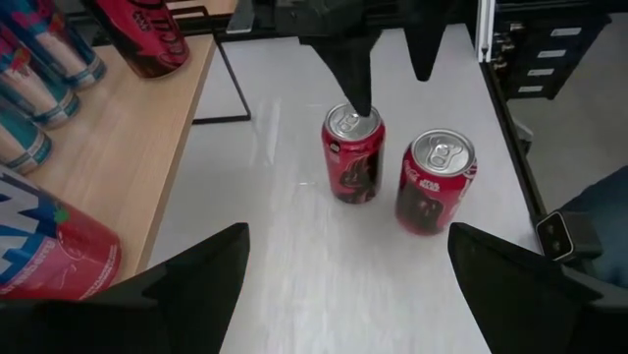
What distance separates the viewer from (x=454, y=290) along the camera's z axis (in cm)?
33.0

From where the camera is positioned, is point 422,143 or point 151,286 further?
point 422,143

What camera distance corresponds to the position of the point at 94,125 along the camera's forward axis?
31.5 cm

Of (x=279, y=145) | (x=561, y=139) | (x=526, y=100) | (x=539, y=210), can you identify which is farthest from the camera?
(x=561, y=139)

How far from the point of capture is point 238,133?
0.487m

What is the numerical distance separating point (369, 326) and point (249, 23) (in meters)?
0.565

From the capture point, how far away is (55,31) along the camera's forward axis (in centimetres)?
30.3

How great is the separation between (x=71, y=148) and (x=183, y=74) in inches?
5.16

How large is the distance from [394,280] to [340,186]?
0.390ft

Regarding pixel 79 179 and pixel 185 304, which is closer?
pixel 185 304

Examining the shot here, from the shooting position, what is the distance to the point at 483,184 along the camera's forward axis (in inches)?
15.39

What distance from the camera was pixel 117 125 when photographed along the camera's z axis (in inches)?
12.25

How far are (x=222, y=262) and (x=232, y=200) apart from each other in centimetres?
35.3

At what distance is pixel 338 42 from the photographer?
0.699ft

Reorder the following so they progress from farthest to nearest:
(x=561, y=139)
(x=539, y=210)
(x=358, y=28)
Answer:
(x=561, y=139) → (x=539, y=210) → (x=358, y=28)

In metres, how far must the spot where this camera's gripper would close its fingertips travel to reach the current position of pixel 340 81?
0.163

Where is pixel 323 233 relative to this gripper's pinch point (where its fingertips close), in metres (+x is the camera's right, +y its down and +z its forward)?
(-0.002, 0.045, 0.273)

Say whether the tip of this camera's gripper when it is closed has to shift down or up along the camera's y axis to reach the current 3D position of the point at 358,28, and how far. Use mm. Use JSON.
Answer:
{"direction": "up", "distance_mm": 110}

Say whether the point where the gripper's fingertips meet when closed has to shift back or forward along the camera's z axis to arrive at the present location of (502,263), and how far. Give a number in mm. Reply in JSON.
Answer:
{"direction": "back", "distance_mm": 31}

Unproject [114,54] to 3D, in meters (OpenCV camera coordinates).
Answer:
(-0.244, -0.151, 0.379)

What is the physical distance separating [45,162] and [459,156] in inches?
14.90

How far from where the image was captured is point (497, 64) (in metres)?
0.627

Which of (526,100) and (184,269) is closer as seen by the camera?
(184,269)

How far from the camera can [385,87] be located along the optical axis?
1.644 ft

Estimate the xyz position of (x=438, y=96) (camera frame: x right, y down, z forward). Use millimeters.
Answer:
(183, -125, 477)

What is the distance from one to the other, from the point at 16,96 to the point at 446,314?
45.5 centimetres

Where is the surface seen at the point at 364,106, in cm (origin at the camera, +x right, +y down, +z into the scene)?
(3.8, -5.8, 25.1)
